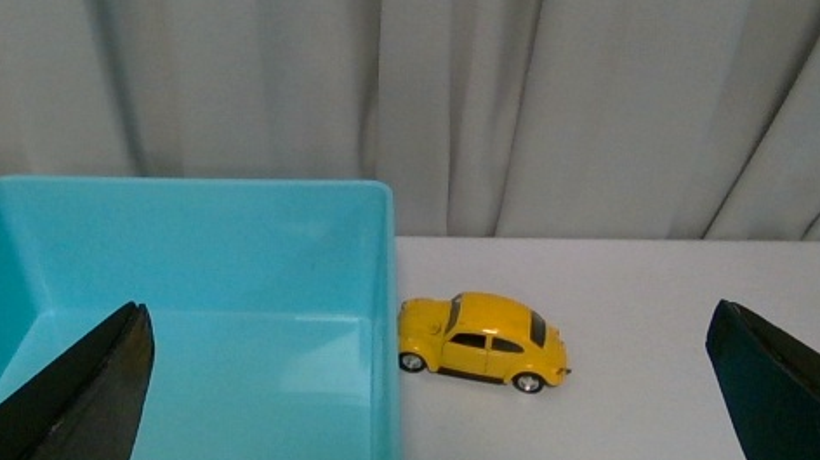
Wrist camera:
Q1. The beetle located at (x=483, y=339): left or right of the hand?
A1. Right

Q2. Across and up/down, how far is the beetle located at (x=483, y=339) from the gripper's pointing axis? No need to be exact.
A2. 3 in right and 9 in down

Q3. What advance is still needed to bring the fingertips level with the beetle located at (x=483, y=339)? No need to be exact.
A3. 9 in

